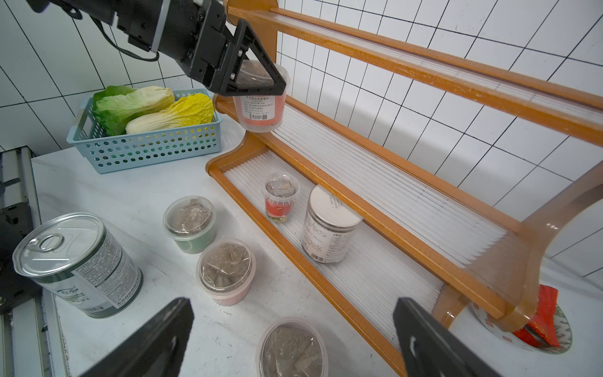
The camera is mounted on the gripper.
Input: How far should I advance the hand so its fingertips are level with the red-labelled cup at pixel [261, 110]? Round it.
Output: 0.24 m
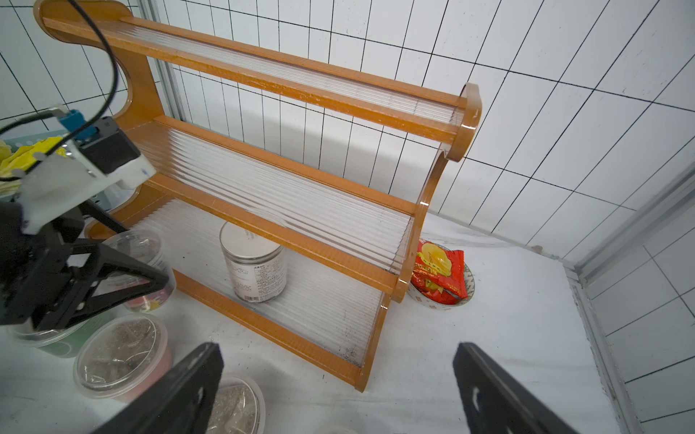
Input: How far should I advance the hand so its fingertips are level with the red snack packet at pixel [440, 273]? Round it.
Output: 0.25 m
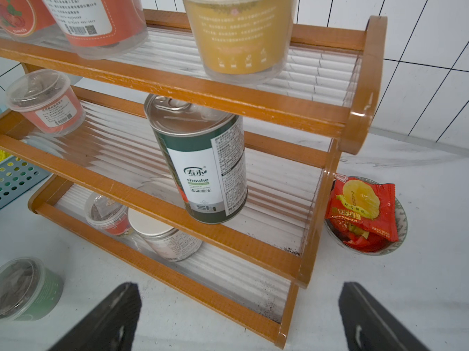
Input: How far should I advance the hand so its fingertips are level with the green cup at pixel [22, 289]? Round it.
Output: 0.15 m
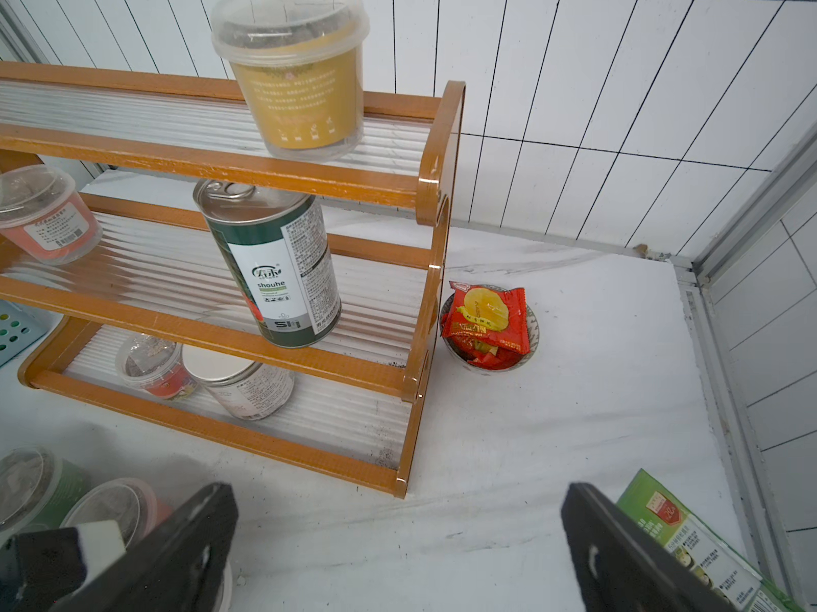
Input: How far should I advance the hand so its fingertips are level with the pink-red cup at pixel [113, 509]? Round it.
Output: 0.14 m
